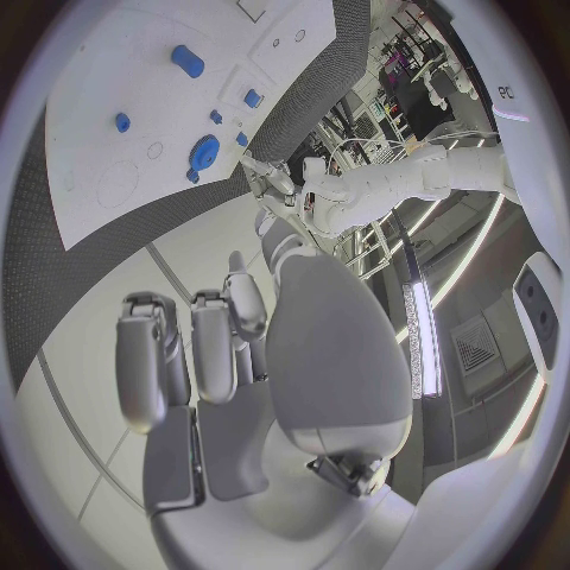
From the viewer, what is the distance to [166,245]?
0.926 m

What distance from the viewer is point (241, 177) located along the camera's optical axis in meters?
0.477

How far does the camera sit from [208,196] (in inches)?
15.80

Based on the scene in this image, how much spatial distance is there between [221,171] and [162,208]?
0.542 feet

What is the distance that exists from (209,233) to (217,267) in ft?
0.714

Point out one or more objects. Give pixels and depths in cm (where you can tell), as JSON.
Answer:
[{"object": "blue gear", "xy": [203, 153], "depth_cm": 22.7}, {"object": "task board", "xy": [118, 71]}]

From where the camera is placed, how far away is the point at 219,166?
0.324 meters

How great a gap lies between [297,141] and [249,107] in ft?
1.371

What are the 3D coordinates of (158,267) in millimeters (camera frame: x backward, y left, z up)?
(-860, 774, 92)

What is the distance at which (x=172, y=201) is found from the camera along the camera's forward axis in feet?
0.921

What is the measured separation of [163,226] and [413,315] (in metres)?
0.839

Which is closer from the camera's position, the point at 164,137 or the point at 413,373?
the point at 164,137

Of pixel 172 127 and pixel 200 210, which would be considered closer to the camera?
pixel 172 127

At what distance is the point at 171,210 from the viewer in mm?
302

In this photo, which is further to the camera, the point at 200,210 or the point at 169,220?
the point at 200,210

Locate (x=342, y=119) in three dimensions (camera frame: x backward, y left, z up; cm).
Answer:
(-60.2, -31.8, 66.7)

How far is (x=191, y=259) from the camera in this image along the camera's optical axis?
3.388ft

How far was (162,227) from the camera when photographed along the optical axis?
0.312m
